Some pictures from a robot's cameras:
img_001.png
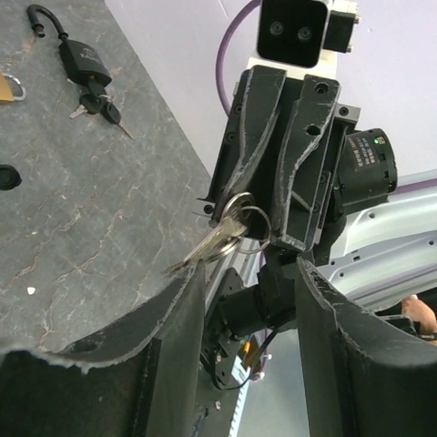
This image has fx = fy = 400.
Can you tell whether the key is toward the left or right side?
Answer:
left
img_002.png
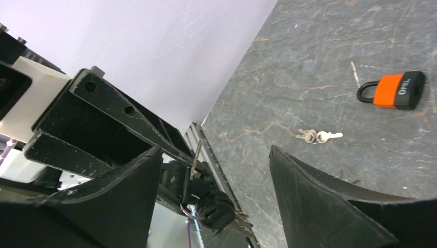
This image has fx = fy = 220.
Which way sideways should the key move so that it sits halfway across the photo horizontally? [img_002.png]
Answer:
left
